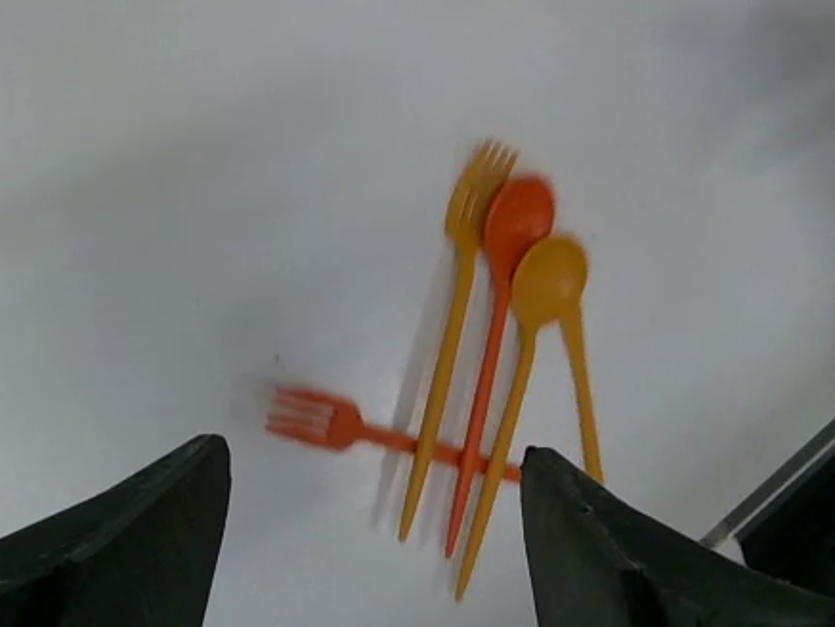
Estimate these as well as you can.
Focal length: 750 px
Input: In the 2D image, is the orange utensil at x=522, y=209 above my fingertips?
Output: Yes.
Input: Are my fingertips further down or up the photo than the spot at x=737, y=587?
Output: The fingertips are further up in the photo.
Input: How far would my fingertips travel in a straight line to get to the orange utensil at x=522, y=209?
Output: The gap is 213 mm.
